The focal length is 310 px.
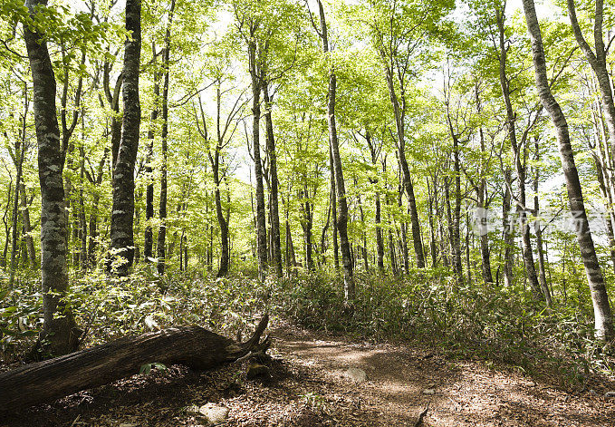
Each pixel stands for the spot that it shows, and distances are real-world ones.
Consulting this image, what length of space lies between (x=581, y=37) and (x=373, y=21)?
6.29 metres

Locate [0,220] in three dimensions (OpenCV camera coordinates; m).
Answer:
(-33.45, 0.82, 34.01)

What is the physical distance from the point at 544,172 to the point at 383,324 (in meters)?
18.2

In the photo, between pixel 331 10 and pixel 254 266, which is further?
pixel 254 266

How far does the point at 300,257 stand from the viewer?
37.3 meters

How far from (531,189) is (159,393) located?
22839 mm

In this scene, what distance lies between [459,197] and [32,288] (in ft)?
54.6

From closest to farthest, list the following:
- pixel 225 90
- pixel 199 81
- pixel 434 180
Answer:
pixel 199 81 → pixel 225 90 → pixel 434 180

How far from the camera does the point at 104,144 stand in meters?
12.9

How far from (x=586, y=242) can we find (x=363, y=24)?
10.0 metres

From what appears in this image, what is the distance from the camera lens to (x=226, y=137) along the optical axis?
24.5 m

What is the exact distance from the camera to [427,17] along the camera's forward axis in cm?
1144

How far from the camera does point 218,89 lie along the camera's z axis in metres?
17.5

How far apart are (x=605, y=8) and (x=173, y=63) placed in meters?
14.6

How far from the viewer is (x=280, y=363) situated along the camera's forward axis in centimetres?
529

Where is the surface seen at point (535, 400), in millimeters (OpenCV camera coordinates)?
(3430, 2804, 4547)

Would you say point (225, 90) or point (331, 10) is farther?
point (225, 90)

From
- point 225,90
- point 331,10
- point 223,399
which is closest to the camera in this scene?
point 223,399

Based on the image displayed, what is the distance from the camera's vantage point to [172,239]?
868 inches

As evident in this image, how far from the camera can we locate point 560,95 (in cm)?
1286

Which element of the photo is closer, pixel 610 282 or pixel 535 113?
pixel 535 113

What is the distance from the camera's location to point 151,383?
13.3ft

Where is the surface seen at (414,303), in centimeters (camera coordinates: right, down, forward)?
(273, 229, 780)
